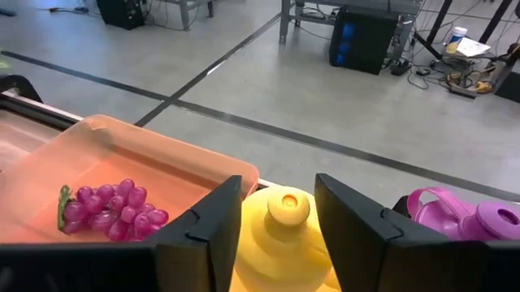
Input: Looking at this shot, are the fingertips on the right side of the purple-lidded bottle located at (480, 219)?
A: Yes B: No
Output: B
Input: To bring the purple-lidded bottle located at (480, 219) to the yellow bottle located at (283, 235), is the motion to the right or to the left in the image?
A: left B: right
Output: A
